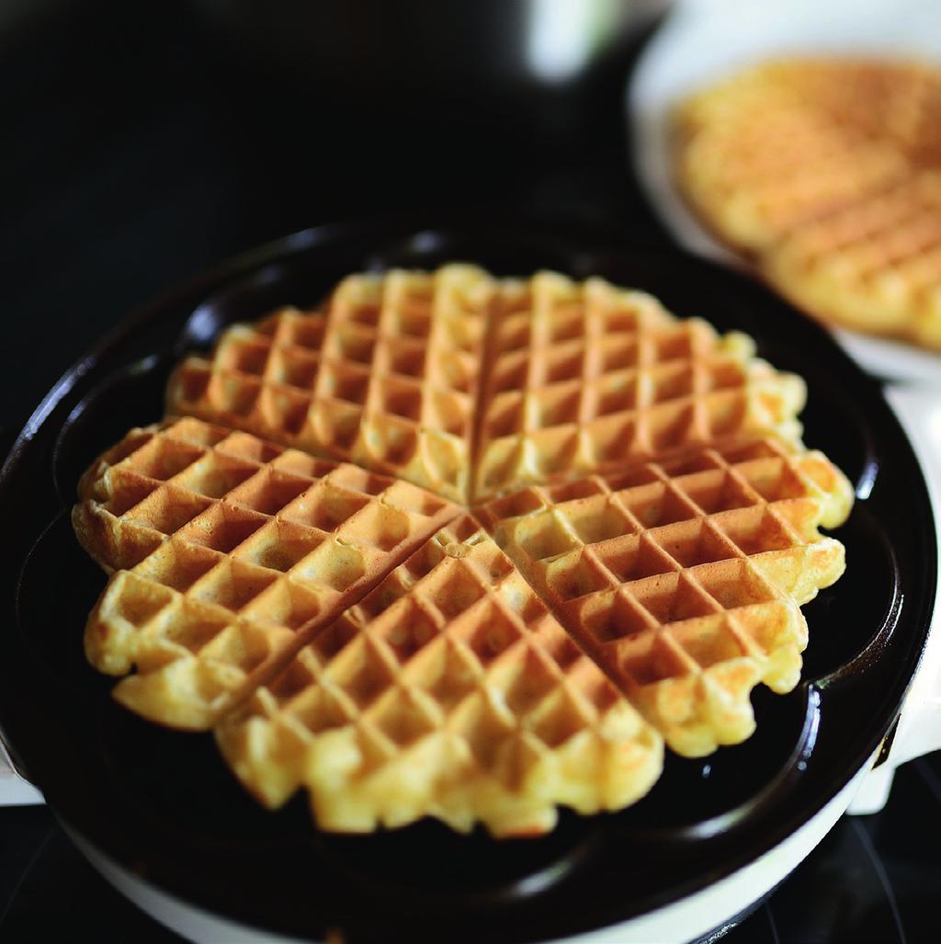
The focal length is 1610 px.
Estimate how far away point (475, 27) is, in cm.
46.9
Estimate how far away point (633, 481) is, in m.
0.388
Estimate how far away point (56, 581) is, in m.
0.364
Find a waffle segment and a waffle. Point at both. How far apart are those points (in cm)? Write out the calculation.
Waffle segment: pixel (444, 709), depth ≈ 33.3 cm
Waffle: pixel (424, 583), depth ≈ 35.5 cm
Offset across the image ≈ 2.5 cm
Depth offset = 35.5 - 33.3 = 2.2 cm
Total distance = √(offset across the image² + depth offset²) = √(2.5² + 2.2²) = 3.3 cm
